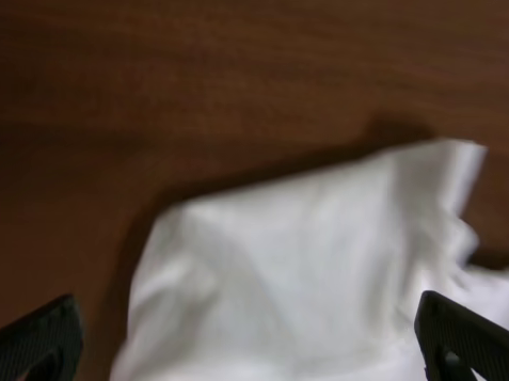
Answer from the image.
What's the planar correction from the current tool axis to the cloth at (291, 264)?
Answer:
right 0.9 inches, down 1.8 inches
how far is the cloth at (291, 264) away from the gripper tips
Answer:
3.7 inches
